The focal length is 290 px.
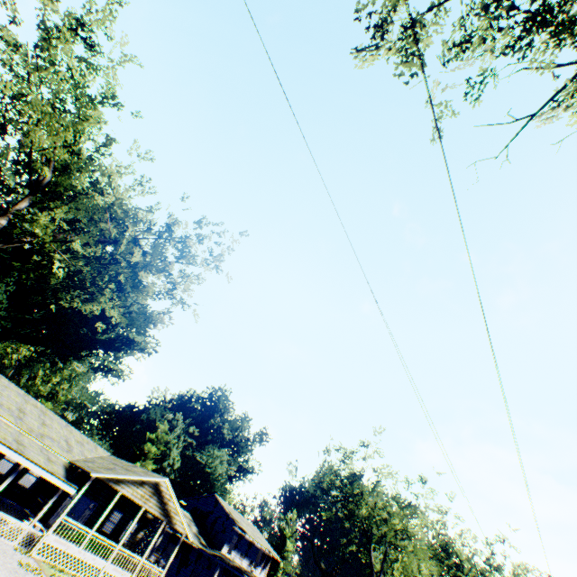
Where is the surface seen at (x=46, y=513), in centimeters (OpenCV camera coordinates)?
(-1740, 1617, 2073)

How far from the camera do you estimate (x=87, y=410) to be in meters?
76.7

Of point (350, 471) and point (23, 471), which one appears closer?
point (23, 471)

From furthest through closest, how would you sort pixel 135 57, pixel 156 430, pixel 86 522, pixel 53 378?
pixel 53 378
pixel 156 430
pixel 86 522
pixel 135 57

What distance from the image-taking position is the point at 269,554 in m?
40.8

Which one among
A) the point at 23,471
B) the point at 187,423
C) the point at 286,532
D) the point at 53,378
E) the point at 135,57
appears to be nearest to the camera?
the point at 135,57

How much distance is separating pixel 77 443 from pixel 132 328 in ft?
96.6

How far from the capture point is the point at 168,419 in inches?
2272

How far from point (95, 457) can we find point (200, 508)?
22714 mm

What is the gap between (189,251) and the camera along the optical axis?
66.1 feet

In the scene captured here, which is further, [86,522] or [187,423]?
[187,423]

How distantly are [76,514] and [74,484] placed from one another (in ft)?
17.2

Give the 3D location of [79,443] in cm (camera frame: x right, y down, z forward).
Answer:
(-1880, 1393, 2598)

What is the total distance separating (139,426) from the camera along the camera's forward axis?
165ft

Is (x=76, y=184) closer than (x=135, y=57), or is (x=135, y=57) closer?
(x=135, y=57)

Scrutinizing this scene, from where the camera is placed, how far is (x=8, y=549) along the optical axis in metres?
15.8

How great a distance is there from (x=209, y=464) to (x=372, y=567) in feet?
94.4

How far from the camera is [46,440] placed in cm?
2170

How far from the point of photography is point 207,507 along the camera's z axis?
40719mm

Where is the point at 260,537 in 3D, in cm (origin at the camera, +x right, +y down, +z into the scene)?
(-407, 3570, 4131)

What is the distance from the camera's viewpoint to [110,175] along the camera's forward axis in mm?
17453

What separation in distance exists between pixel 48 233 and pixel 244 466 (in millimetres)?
55858

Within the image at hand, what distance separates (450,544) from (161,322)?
2584 inches
